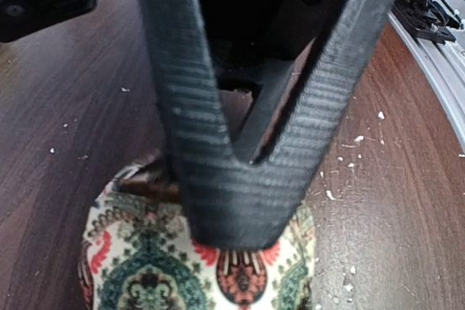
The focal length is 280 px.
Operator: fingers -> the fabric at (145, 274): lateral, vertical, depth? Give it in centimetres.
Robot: 1.3 cm to the left, then 3.7 cm up, then 2.7 cm back
